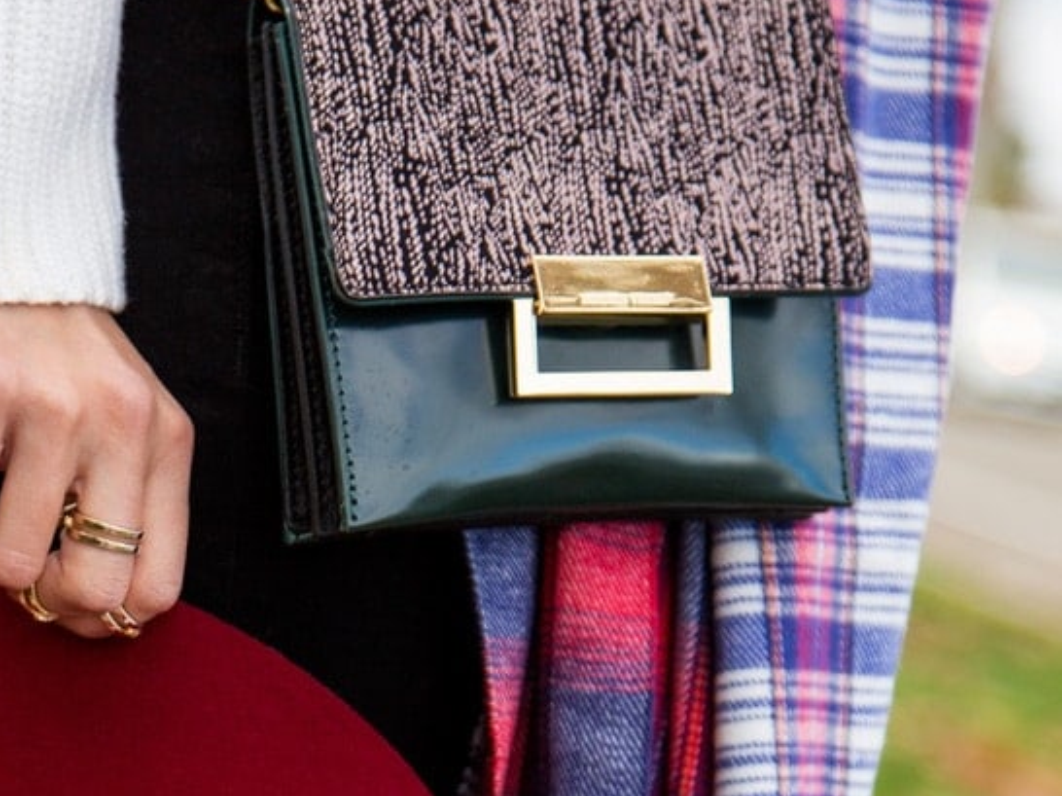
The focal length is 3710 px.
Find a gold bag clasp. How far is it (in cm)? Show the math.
Position in the image: (623, 310)
Opposite edges: (512, 322), (730, 325)
Apparent size = √((730 - 512)² + (325 - 322)²) = 218 px
Actual size ≈ 6.5 cm
Depth = focal length × actual size / apparent size = 3710 × 6.5 / 218 = 110.6 cm
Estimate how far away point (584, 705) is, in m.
1.12
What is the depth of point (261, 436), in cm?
111.0
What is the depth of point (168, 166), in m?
1.12
